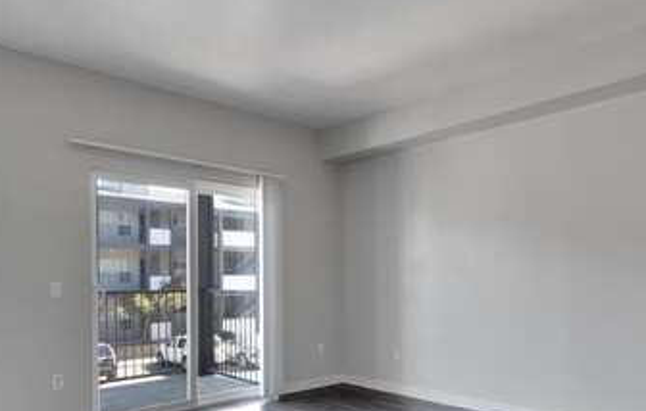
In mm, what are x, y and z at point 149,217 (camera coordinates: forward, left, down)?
(4579, 1535, 132)

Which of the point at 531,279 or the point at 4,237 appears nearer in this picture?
the point at 4,237

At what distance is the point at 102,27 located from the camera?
3.60 metres

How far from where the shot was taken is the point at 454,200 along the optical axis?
16.8 ft

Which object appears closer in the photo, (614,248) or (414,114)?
(614,248)

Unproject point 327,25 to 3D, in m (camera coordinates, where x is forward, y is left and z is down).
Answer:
(3.66, -0.02, -1.15)

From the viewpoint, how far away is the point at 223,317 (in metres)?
5.22

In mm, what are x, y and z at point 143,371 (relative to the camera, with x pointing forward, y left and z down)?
(4501, 1627, 1507)

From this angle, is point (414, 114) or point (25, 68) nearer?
point (25, 68)

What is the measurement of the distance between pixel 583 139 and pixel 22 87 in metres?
4.27

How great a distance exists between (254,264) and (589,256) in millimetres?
3096

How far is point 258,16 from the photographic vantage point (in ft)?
11.5

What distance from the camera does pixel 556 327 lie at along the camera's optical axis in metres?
4.25

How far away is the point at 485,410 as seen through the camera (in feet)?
15.0

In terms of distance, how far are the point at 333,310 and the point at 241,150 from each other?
2.08 metres

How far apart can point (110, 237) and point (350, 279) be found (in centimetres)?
273

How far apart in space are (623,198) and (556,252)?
0.63 metres

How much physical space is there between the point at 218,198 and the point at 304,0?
7.84ft

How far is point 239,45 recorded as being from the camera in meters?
3.89

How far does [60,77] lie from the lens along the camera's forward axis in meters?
4.14

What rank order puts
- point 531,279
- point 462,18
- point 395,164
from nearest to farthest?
point 462,18
point 531,279
point 395,164

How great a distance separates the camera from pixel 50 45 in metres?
3.85

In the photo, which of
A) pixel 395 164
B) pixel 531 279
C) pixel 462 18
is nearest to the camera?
pixel 462 18
